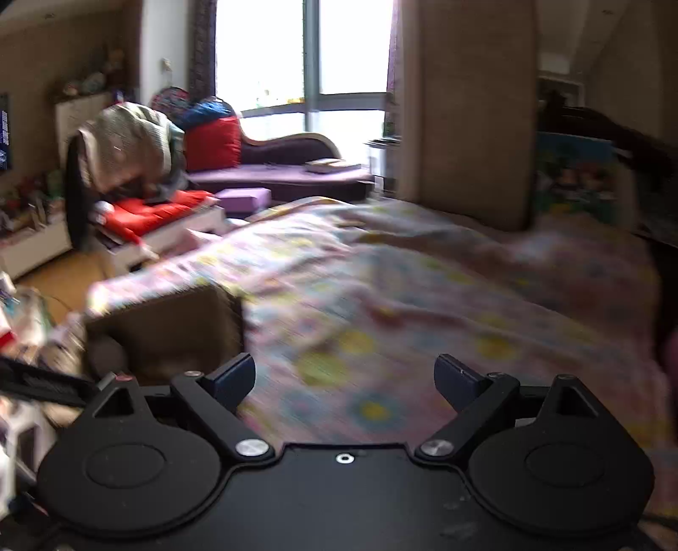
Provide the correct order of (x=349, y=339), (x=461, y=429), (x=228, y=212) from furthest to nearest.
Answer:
(x=228, y=212), (x=349, y=339), (x=461, y=429)

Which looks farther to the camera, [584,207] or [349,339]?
[584,207]

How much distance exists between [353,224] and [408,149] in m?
0.292

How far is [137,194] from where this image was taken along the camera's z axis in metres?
0.991

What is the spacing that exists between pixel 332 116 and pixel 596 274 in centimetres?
185.9

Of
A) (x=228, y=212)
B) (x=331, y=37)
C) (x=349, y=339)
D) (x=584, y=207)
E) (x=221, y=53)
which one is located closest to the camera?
(x=349, y=339)

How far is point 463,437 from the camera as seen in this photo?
58mm

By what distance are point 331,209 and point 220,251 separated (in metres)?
0.350

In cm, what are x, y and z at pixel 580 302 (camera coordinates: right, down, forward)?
(41.8, 4.0, 45.4)

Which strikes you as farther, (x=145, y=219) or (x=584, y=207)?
(x=145, y=219)

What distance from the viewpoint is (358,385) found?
1.118ft

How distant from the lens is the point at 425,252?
637mm

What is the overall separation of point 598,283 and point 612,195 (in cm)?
35.6

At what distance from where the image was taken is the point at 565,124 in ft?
2.117

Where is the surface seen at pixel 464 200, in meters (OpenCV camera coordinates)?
(0.328, -0.222, 0.827)

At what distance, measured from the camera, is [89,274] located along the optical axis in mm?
1410

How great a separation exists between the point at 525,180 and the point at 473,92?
0.889 ft

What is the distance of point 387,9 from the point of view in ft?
4.575

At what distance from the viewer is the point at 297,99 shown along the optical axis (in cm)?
190.0

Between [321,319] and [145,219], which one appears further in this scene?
[145,219]

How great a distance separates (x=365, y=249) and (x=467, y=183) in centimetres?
39.6

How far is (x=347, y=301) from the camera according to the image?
468 mm

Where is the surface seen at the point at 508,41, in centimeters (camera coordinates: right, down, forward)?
(41.2, -60.9, 55.7)
